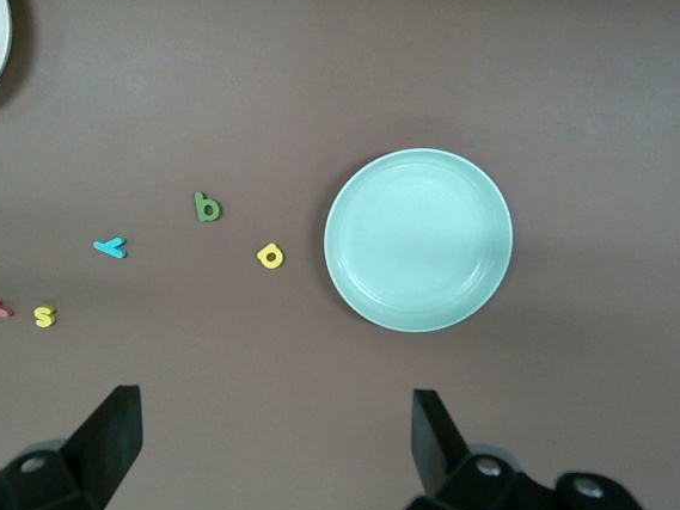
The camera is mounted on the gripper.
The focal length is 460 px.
To reach the green plate at pixel (418, 238), the hand has to go right.
Counting only the direction the gripper points, the green plate at pixel (418, 238) is ahead of the jaw tips by 0.346 meters.
The vertical component of the green plate at pixel (418, 238)'s offset from the gripper axis, in the wrist image, is 0.012 meters up.
